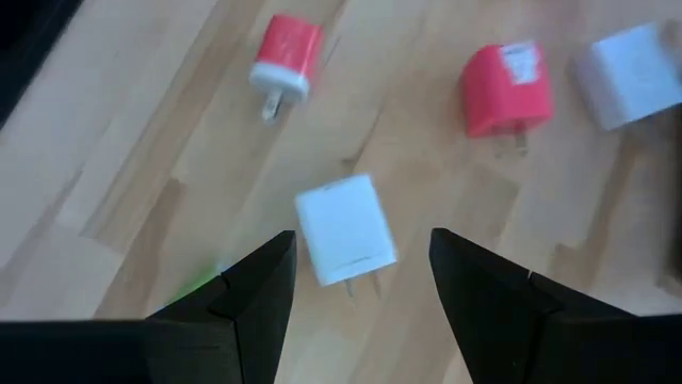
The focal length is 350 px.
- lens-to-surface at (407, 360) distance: 17.9 cm
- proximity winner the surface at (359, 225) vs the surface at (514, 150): the surface at (359, 225)
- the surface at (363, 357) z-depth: 17.9 cm
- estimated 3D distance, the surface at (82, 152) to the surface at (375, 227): 16.7 cm
